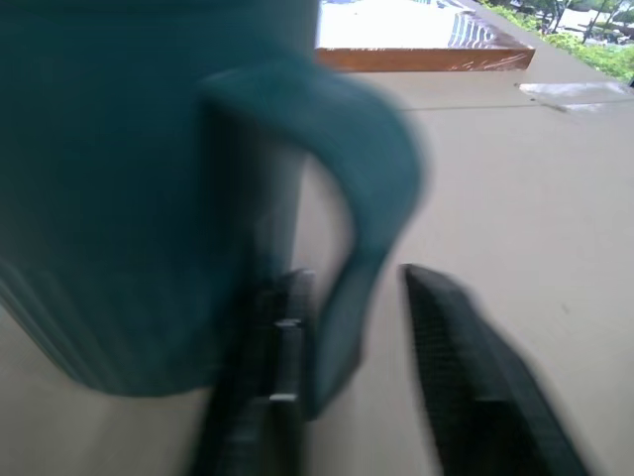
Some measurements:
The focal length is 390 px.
> How far is the surface at column 197, row 305 located from the surface at column 541, row 120 (centimeters)?
approx. 29.0 cm
> How far do you reckon the surface at column 436, row 287 is from the surface at column 451, row 76 (centimeters)?
approx. 30.0 cm
> What is the distance between the camera and the surface at column 197, row 305 (centimeters)?
approx. 7.9 cm
